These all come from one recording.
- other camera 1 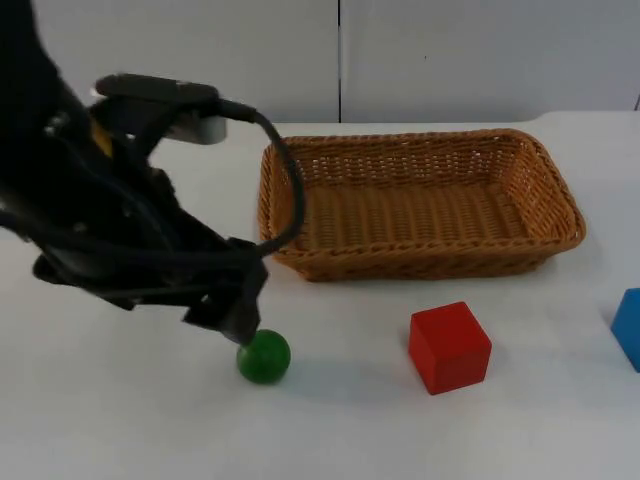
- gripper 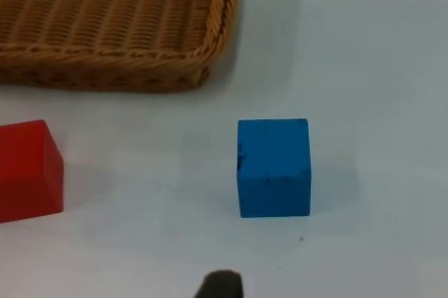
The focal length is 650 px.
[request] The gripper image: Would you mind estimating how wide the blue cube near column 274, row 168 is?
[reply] Approx. 48 mm.
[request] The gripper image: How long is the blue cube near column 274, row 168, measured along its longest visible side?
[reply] Approx. 68 mm.
